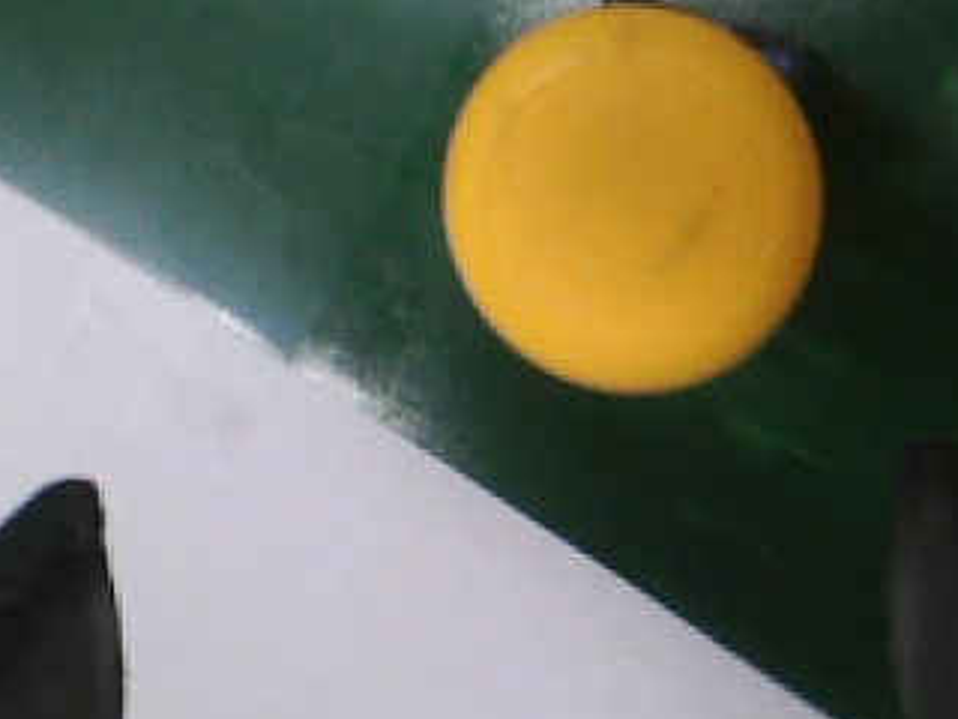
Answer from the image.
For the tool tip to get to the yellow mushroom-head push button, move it 1.1 cm to the right, 2.0 cm up and 3.7 cm forward.
